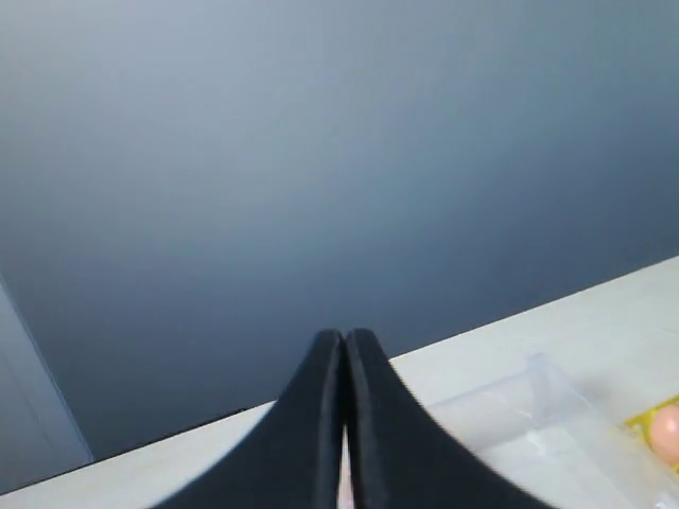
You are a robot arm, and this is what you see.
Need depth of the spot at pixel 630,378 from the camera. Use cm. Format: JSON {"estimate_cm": 57.8}
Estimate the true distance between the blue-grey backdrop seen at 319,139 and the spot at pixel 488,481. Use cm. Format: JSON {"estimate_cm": 84.0}
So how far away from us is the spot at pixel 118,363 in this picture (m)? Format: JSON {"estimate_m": 0.903}
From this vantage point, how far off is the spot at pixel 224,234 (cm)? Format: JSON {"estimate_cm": 88.4}
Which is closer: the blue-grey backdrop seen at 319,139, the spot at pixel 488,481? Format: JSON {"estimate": "spot at pixel 488,481"}
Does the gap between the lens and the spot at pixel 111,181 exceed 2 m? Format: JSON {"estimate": false}
